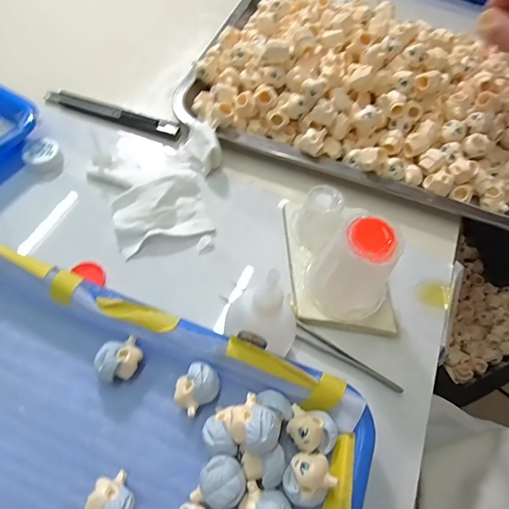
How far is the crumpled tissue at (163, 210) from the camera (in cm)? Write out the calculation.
Edges: (114, 231), (203, 203)
True size across the line of sight ≈ 7.4 cm
Size in the image = sqrt((203 - 114)^2 + (231 - 203)^2) = 93 px
Focal length ≈ 390 px
Distance from the camera = focal length * true size / size in the image = 390 * 7.4 / 93 = 31.0 cm
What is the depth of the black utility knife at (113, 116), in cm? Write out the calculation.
Edges: (47, 95), (180, 133)
True size across the line of sight ≈ 12.9 cm
Size in the image = sqrt((180 - 47)^2 + (133 - 95)^2) = 138 px
Distance from the camera = focal length * true size / size in the image = 390 * 12.9 / 138 = 36.5 cm
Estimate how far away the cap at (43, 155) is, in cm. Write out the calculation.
Edges: (22, 157), (63, 157)
True size across the line of sight ≈ 3.5 cm
Size in the image = 63 - 22 = 41 px
Distance from the camera = focal length * true size / size in the image = 390 * 3.5 / 41 = 33.3 cm
